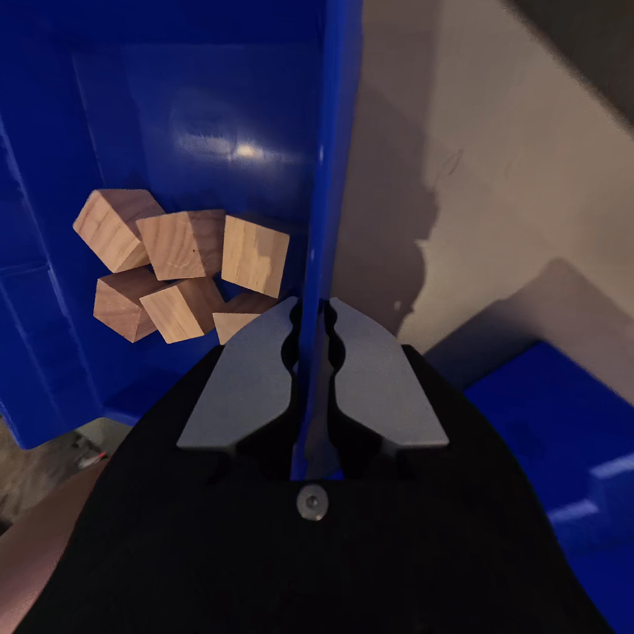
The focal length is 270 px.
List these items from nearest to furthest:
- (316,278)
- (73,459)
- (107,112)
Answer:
1. (316,278)
2. (107,112)
3. (73,459)

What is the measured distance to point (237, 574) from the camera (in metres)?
0.04

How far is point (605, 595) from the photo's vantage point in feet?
0.66

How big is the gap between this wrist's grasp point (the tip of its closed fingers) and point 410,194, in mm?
86

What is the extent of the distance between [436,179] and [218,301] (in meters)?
0.16

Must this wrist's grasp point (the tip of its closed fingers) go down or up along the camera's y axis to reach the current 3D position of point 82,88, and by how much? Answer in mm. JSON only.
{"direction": "up", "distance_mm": 142}

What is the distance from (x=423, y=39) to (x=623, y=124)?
10.0cm

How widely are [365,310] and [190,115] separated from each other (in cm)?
16.7

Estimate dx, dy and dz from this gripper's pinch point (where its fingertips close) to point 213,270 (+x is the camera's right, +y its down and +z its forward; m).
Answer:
(-0.065, -0.023, 0.025)

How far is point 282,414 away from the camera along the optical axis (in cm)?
7.1

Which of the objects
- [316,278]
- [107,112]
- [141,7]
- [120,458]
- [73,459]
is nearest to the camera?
[120,458]

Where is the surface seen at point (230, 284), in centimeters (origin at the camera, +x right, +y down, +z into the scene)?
(-6.6, -2.5, 20.2)

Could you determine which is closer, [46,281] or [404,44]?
[404,44]

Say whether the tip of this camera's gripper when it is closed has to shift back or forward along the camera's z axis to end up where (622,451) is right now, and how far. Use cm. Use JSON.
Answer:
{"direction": "back", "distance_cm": 5.2}

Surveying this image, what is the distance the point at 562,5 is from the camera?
0.366ft

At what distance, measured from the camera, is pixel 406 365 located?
8.8 centimetres

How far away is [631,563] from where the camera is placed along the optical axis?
202 millimetres

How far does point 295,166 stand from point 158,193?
0.345 feet

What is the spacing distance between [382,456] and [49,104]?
0.26 metres

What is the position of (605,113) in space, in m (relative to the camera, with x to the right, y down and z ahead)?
(0.131, -0.093, 0.121)

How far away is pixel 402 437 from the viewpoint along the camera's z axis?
2.59 inches

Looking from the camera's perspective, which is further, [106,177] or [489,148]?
[106,177]

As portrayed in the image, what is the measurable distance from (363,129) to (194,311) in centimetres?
15.3

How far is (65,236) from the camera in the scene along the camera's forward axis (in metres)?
0.19

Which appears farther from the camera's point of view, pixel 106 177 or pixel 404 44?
pixel 106 177

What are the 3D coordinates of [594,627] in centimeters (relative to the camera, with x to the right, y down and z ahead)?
(4.1, 4.6, 4.0)

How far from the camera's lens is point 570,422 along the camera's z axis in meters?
0.12
